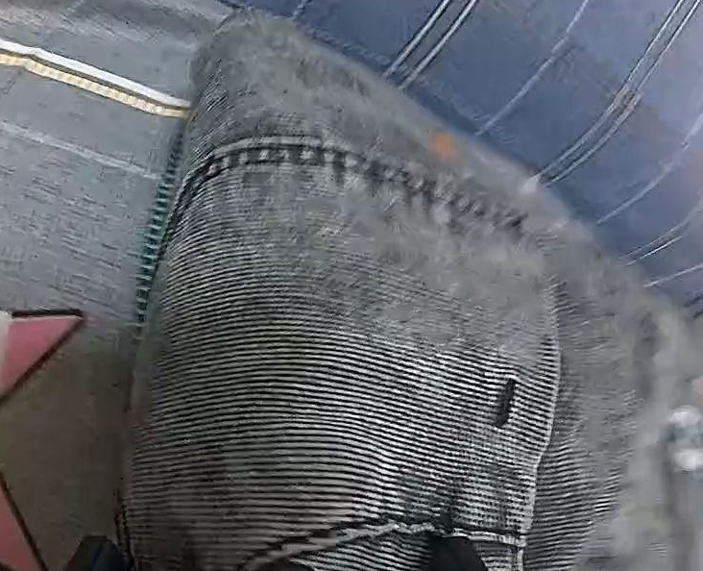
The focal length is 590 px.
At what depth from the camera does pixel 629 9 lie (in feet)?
1.201

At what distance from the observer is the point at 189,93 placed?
24.5 cm

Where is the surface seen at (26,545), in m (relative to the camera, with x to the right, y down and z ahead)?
(-0.081, 0.063, 0.121)

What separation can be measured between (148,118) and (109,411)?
0.411 feet

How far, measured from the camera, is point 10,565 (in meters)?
0.116

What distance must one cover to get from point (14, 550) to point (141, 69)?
0.655 feet

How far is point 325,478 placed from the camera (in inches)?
4.31

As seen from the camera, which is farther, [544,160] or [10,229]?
[544,160]

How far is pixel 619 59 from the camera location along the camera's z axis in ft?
1.294

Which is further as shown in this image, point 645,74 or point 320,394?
point 645,74

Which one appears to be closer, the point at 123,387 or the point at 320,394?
the point at 320,394

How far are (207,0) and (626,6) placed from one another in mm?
288

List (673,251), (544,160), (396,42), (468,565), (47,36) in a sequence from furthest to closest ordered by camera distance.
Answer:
1. (673,251)
2. (544,160)
3. (396,42)
4. (47,36)
5. (468,565)

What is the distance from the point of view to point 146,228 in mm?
196

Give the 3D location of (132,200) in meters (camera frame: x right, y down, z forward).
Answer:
(-0.076, -0.032, 0.198)

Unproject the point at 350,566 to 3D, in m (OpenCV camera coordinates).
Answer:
(0.001, 0.053, 0.105)

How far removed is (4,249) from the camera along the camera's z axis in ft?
0.517

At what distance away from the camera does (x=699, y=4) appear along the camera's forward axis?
368 millimetres

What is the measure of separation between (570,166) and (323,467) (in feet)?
1.385

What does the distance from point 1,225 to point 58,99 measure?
2.59 inches

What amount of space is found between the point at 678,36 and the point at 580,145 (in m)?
0.129

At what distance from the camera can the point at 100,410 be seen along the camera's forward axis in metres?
0.154

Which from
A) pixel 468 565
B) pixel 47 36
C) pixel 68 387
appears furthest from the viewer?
pixel 47 36
